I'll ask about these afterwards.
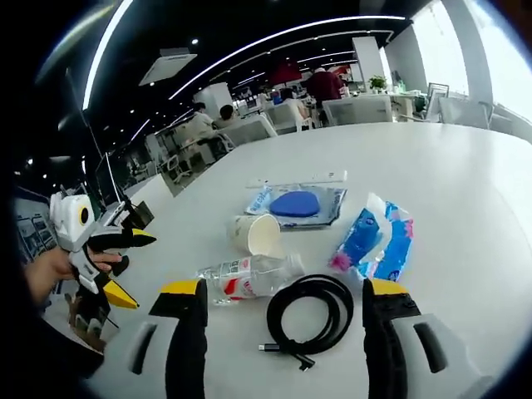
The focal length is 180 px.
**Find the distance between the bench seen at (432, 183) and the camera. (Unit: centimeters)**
31.2

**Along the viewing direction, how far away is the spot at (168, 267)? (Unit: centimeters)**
36.2

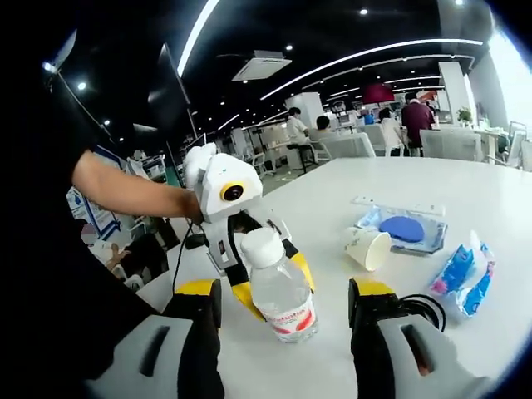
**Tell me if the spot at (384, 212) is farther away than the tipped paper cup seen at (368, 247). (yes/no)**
yes

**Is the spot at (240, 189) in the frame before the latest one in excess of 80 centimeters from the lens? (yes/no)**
no

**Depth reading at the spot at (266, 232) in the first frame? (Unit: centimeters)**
30.7

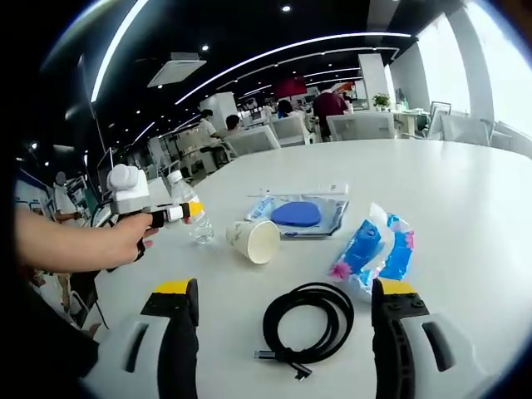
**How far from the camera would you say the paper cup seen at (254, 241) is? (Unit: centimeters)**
27.6

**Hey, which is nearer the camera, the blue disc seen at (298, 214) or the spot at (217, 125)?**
blue disc seen at (298, 214)

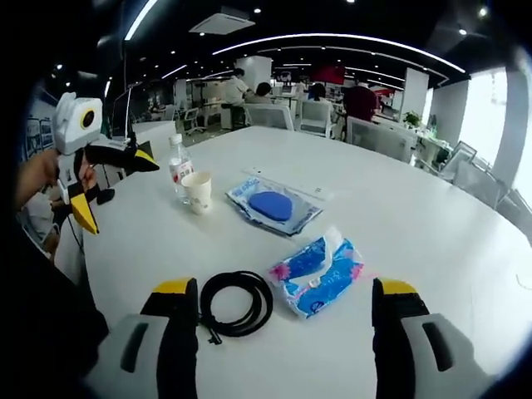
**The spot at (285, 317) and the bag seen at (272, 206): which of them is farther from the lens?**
bag seen at (272, 206)

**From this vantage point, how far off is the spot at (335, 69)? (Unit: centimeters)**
244.3

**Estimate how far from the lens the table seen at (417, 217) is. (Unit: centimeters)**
40.4

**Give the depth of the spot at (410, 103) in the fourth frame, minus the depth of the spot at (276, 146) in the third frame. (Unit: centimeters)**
210.5

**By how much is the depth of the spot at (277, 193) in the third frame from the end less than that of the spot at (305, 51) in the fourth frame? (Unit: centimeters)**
292.1

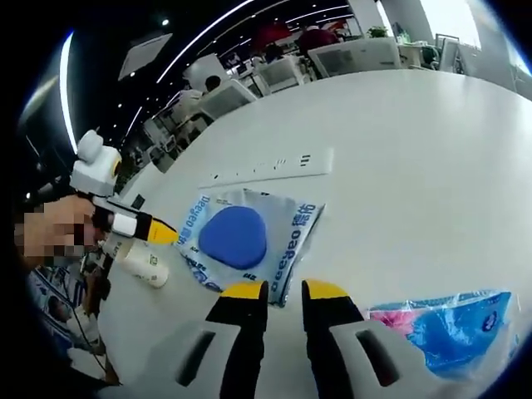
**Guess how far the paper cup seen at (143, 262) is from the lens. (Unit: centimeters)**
19.2

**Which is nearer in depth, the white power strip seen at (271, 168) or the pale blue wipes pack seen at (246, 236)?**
pale blue wipes pack

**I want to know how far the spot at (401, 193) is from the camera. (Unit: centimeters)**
15.6

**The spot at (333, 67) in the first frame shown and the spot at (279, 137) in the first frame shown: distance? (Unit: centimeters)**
502.8

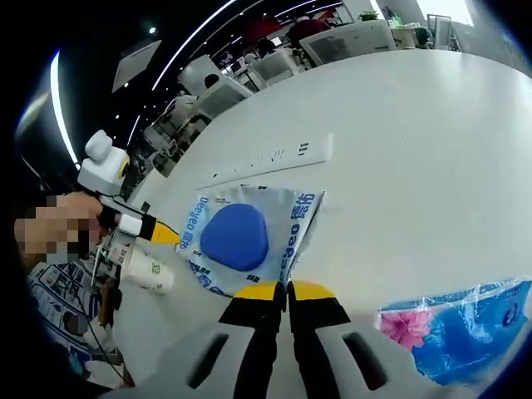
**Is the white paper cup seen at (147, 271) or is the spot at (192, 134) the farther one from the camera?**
spot at (192, 134)

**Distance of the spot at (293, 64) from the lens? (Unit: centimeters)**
172.8

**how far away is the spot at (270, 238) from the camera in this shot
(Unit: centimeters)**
17.1

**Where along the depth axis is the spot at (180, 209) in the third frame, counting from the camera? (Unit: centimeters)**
28.5

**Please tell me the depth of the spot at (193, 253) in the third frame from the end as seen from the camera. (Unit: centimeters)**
29.8

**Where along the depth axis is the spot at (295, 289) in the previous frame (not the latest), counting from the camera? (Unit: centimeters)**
14.6

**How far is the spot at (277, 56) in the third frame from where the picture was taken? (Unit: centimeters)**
357.7

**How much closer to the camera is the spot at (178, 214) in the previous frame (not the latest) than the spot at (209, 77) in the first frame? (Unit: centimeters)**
364.4

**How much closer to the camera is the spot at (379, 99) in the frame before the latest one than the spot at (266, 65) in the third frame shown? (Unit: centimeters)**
369.0

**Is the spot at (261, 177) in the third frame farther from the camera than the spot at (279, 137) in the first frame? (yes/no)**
no

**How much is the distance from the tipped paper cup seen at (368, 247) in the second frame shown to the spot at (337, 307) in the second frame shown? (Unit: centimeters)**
11.1

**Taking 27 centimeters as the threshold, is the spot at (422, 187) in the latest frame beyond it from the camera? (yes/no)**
no

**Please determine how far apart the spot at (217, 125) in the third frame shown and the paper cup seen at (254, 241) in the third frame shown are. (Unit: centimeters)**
560.0

